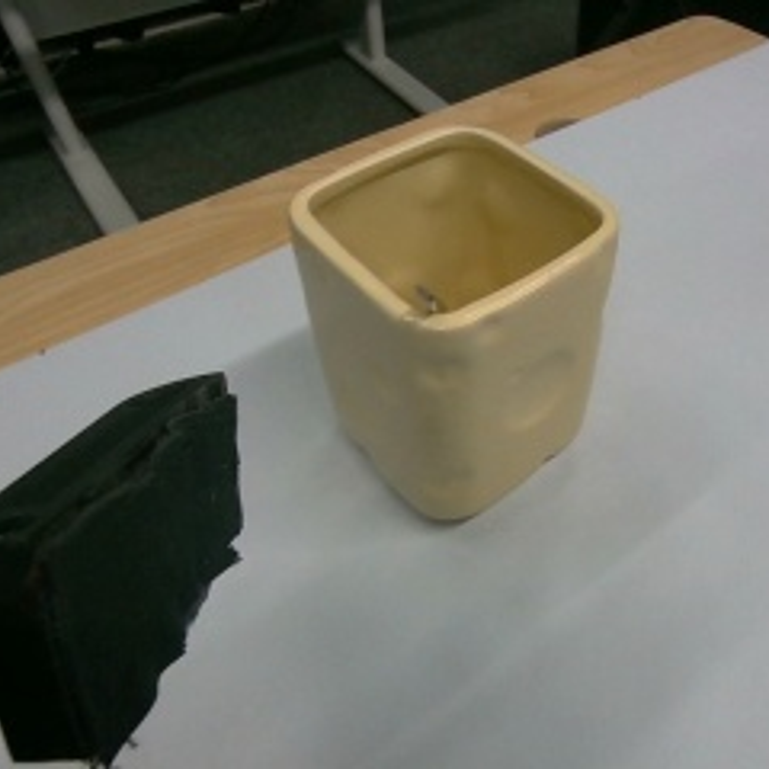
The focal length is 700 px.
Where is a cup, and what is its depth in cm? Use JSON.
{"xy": [459, 322], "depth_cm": 18.1}
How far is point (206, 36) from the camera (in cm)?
185.4
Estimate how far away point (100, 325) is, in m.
0.33
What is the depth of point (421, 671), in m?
0.23
